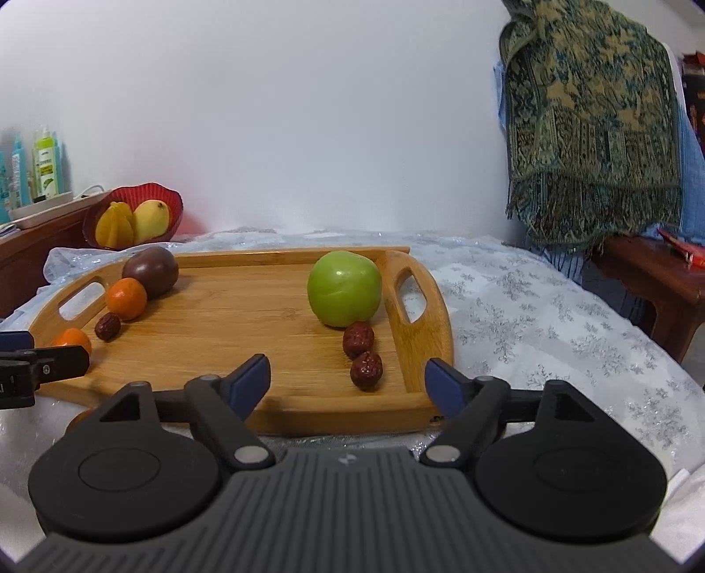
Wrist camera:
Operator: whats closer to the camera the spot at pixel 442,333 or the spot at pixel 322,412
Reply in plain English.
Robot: Between the spot at pixel 322,412 and the spot at pixel 442,333, the nearer to the camera turns out to be the spot at pixel 322,412.
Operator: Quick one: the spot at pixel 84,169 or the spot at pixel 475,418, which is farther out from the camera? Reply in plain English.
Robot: As for the spot at pixel 475,418 and the spot at pixel 84,169, the farther away is the spot at pixel 84,169.
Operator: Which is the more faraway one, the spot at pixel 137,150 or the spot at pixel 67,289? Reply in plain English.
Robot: Depth comparison of the spot at pixel 137,150 and the spot at pixel 67,289: the farther is the spot at pixel 137,150.
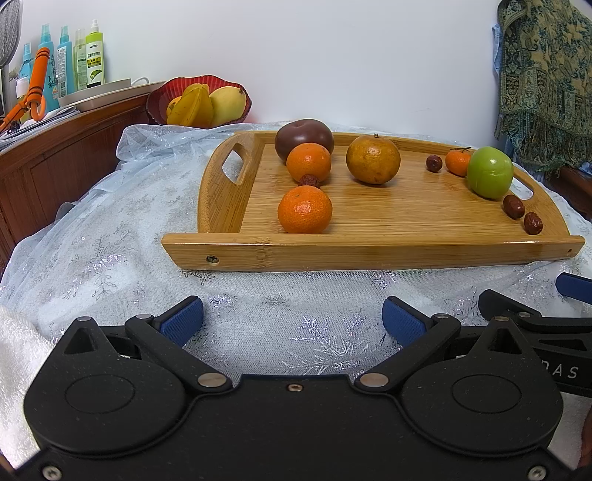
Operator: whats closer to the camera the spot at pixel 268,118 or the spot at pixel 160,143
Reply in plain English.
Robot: Between the spot at pixel 160,143 and the spot at pixel 268,118, the nearer to the camera turns out to be the spot at pixel 160,143.
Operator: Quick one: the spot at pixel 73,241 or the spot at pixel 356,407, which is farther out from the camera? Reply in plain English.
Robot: As for the spot at pixel 356,407 and the spot at pixel 73,241, the farther away is the spot at pixel 73,241.
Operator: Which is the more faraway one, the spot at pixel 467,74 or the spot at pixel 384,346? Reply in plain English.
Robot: Depth comparison of the spot at pixel 467,74 and the spot at pixel 384,346: the farther is the spot at pixel 467,74.
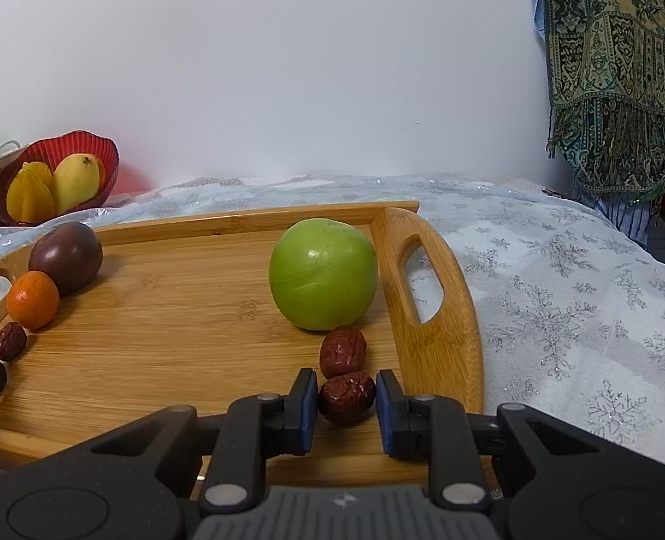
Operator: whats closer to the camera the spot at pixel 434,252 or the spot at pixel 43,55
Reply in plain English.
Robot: Between the spot at pixel 43,55 and the spot at pixel 434,252, the nearer to the camera turns out to be the spot at pixel 434,252.
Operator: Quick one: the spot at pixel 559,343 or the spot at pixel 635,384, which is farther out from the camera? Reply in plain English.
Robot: As for the spot at pixel 635,384 and the spot at pixel 559,343, the farther away is the spot at pixel 559,343.
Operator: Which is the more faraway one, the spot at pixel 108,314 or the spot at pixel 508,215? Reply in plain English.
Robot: Depth comparison of the spot at pixel 108,314 and the spot at pixel 508,215: the farther is the spot at pixel 508,215.
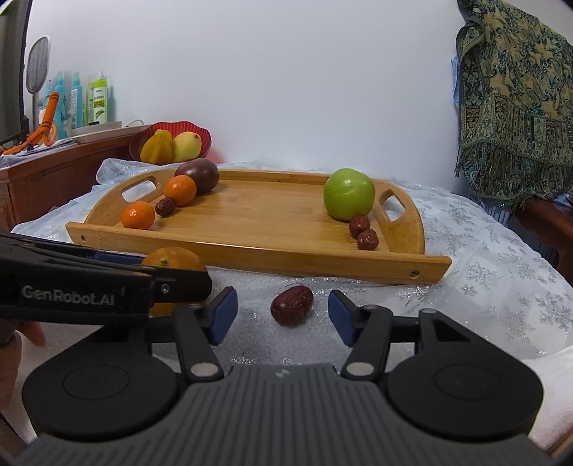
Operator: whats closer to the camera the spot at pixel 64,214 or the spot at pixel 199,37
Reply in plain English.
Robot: Between the spot at pixel 199,37 and the spot at pixel 64,214, the nearer to the camera turns out to be the spot at pixel 64,214.
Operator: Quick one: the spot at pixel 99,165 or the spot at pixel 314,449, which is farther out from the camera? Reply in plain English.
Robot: As for the spot at pixel 314,449 and the spot at pixel 99,165, the farther away is the spot at pixel 99,165.
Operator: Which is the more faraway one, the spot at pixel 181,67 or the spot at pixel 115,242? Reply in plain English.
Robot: Depth comparison of the spot at pixel 181,67 and the spot at pixel 115,242: the farther is the spot at pixel 181,67.
